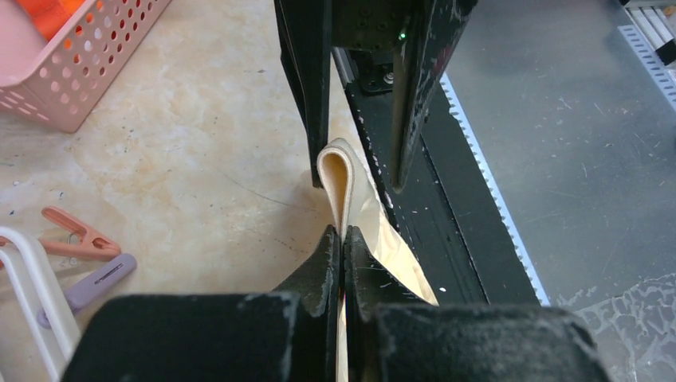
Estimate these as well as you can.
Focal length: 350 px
**Question:** To get closer to the purple clip at (90, 288), which way should the gripper slide sideways in the camera's view, right or left?
**Answer:** left

**Question:** If this photo were mirrored side-to-side, on which side of centre would the purple clip at (90, 288) be: left or right?
**Answer:** right

